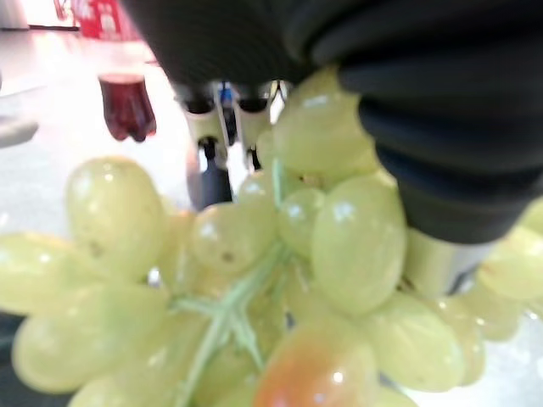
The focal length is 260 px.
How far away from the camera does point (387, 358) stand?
0.074 m

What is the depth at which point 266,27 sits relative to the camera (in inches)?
2.43

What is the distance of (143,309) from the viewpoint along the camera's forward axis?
75 mm

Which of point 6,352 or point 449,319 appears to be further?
point 6,352

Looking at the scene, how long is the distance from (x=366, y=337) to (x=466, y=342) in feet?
0.100

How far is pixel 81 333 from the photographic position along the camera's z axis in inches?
2.62

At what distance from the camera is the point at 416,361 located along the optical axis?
0.071m

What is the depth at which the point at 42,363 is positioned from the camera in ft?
0.210

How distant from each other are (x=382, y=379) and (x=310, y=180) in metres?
0.066

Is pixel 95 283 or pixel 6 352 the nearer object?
pixel 95 283

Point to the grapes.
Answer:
(340, 246)

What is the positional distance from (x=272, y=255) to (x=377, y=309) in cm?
3.4

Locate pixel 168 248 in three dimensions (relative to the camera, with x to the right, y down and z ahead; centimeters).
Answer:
(-3.4, 0.9, 8.2)

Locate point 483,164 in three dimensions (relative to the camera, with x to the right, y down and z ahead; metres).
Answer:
(0.034, -0.009, 0.044)

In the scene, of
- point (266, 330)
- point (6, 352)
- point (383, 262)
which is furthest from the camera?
point (6, 352)

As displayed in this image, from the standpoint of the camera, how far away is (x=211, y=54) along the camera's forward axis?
0.243ft

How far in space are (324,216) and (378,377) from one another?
5.0 cm

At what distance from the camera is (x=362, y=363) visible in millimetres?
71
